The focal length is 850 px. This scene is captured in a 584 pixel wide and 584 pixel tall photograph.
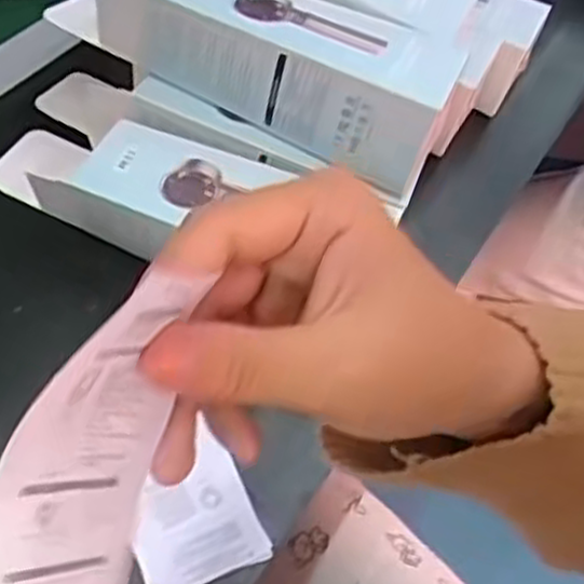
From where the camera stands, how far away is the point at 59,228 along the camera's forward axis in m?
0.471

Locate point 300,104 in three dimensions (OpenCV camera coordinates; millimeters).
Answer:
(3, -96, 438)

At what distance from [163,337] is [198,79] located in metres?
0.279

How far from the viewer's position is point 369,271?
223 millimetres

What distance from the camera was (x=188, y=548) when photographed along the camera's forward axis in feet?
1.226

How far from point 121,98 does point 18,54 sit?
11.5 cm

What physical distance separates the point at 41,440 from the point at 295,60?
0.913ft

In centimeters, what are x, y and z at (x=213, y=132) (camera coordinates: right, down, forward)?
(-4.4, -8.7, 45.9)

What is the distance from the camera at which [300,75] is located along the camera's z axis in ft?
1.383

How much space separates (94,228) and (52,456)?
29.3cm

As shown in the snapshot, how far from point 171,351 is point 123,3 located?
0.287m

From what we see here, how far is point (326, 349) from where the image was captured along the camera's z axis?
0.216 meters

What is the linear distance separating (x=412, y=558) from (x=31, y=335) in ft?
0.926

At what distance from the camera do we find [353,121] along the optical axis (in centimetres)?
42.9

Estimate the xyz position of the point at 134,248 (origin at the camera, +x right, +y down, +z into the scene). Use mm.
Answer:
(-89, -24, 469)

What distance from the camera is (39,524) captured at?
0.188 m

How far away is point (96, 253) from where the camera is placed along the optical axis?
47.3 cm

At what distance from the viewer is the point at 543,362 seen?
0.885 ft
